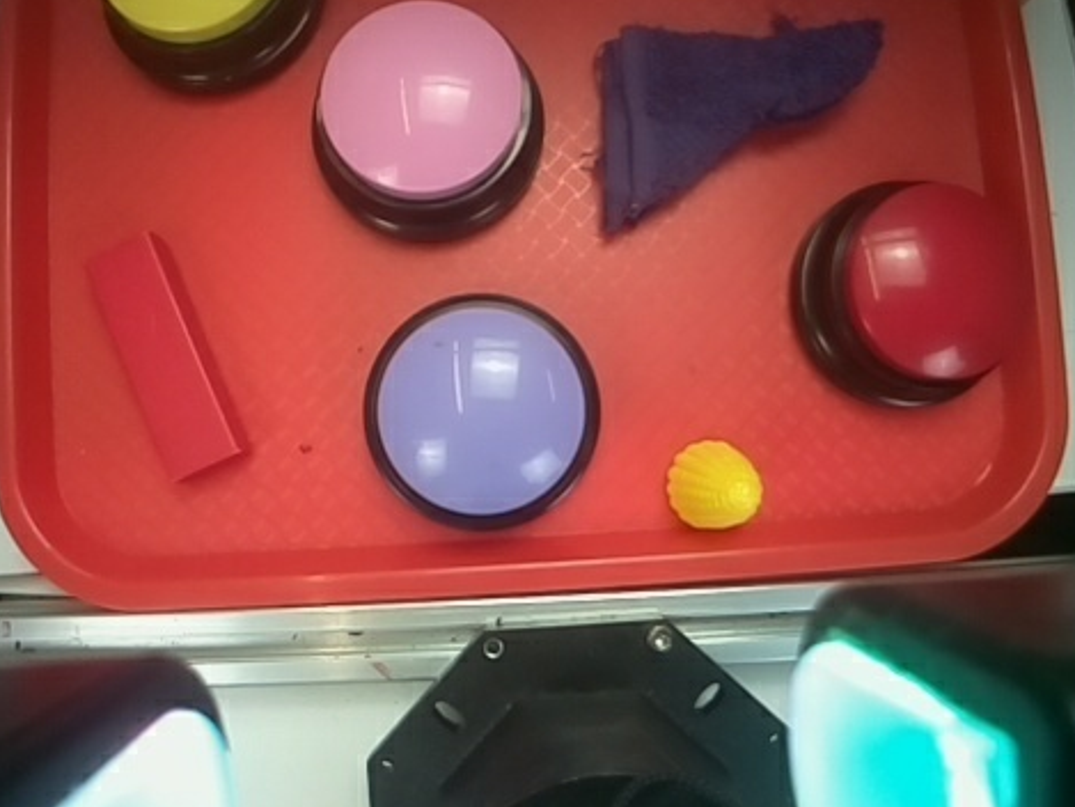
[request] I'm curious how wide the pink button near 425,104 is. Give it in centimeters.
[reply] 7.6 cm
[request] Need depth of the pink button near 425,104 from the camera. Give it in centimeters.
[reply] 26.8 cm
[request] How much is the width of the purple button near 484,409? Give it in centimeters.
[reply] 8.1 cm
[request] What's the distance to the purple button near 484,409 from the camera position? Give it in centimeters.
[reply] 26.1 cm
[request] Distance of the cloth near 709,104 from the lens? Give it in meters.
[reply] 0.281 m
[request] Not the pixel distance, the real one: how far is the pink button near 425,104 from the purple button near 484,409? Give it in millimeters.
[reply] 112 mm
